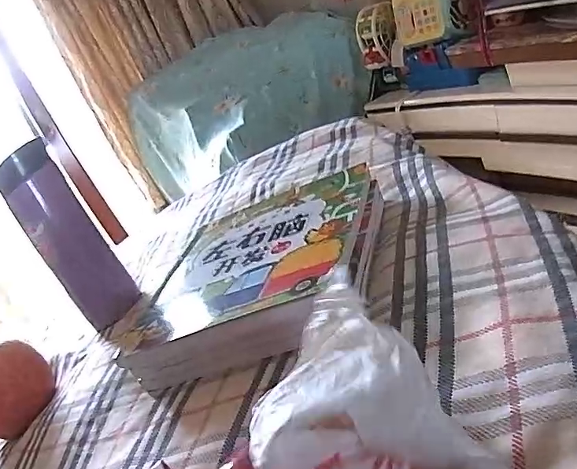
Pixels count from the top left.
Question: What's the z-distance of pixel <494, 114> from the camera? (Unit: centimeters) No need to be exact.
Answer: 117 cm, roughly.

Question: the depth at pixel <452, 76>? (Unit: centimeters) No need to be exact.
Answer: I'd say 132 cm.

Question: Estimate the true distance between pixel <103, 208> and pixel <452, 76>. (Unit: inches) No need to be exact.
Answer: They're about 72 in apart.

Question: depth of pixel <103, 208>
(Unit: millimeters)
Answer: Its depth is about 2437 mm.

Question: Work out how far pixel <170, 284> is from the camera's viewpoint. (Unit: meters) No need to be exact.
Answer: I'd say 0.35 m.

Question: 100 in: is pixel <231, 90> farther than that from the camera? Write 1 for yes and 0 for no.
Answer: 0

